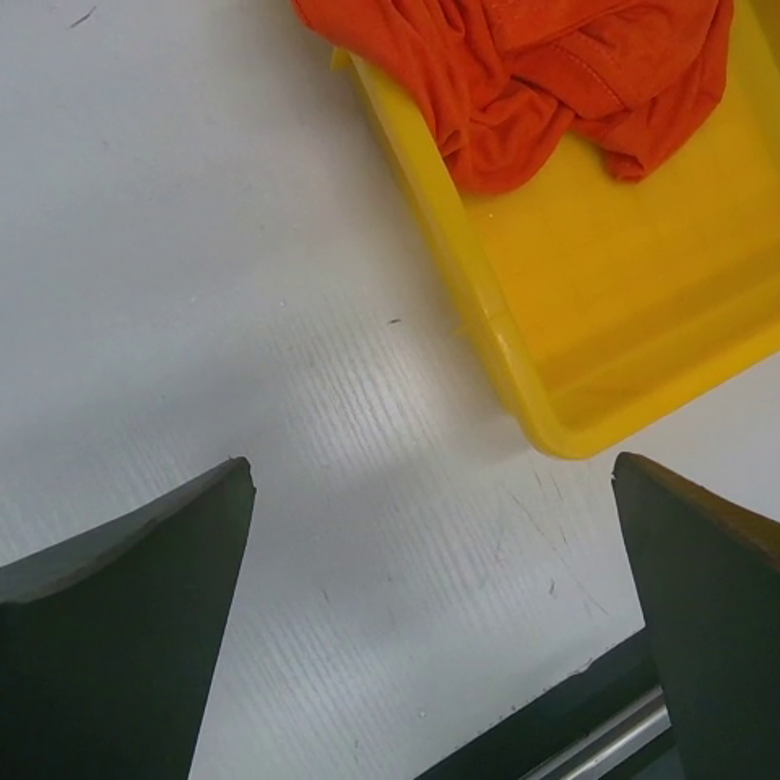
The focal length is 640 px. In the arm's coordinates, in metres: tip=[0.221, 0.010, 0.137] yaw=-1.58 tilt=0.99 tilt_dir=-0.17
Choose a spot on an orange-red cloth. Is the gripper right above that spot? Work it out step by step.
Orange-red cloth: at (502, 73)
Where the gripper would land: (366, 464)
Error right in the image ≈ 0.053 m
Error up in the image ≈ 0.165 m
Image right, in the arm's axes = (cos(yaw), sin(yaw)) = (cos(-1.58), sin(-1.58)) = (-0.009, -1.000)
Image up, in the arm's axes = (-sin(yaw), cos(yaw)) = (1.000, -0.009)
Move = error right × image right + error up × image up = 0.053 × (-0.009, -1.000) + 0.165 × (1.000, -0.009) = (0.165, -0.054) m
New position = tip + move = (0.221, 0.010) + (0.165, -0.054) = (0.386, -0.044) m
Length of the move = √(0.165² + (-0.054)²) = 0.174 m
Lined up (within 0.02 m)? 0.174 ≥ 0.02, so no
